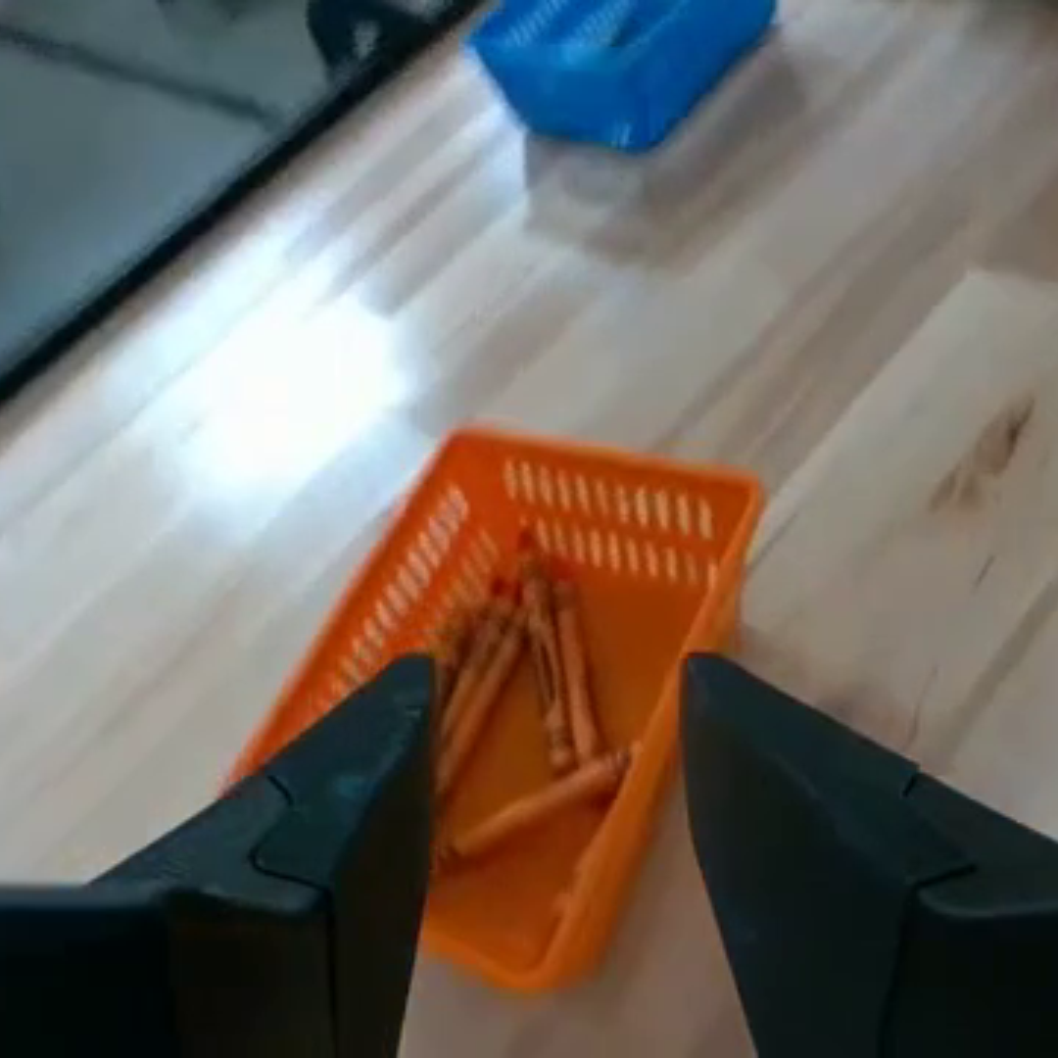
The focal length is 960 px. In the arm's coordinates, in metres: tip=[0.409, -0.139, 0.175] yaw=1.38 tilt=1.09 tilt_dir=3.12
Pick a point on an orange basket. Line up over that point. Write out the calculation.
Orange basket: at (642, 518)
Where the gripper would land: (751, 1054)
Offset right in the picture ≈ -0.003 m
Offset up in the picture ≈ 0.145 m
Picture right, in the arm's axes = (cos(yaw), sin(yaw)) = (cos(1.38), sin(1.38)) = (0.190, 0.982)
Picture up, in the arm's axes = (-sin(yaw), cos(yaw)) = (-0.982, 0.190)
Move = offset right * picture right + offset up * picture up = -0.003 * (0.190, 0.982) + 0.145 * (-0.982, 0.190) = (-0.143, 0.025) m
Target = tip + move = (0.409, -0.139) + (-0.143, 0.025) = (0.266, -0.114) m
Distance to move = sqrt((-0.143)^2 + 0.025^2) = 0.145 m
Lined up before moving (within 0.02 m)? 0.145 >= 0.02, so no
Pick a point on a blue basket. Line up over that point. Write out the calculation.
Blue basket: at (603, 69)
Where the gripper would land: (751, 1054)
Offset right in the picture ≈ 0.015 m, ignoring height (the point only appears left of the landing spot because of the viewpoint)
Offset up in the picture ≈ 0.398 m
Picture right, in the arm's axes = (cos(yaw), sin(yaw)) = (cos(1.38), sin(1.38)) = (0.190, 0.982)
Picture up, in the arm's axes = (-sin(yaw), cos(yaw)) = (-0.982, 0.190)
Move = offset right * picture right + offset up * picture up = 0.015 * (0.190, 0.982) + 0.398 * (-0.982, 0.190) = (-0.388, 0.090) m
Target = tip + move = (0.409, -0.139) + (-0.388, 0.090) = (0.021, -0.049) m
Distance to move = sqrt((-0.388)^2 + 0.090^2) = 0.398 m
Lined up before moving (within 0.02 m)? 0.398 >= 0.02, so no
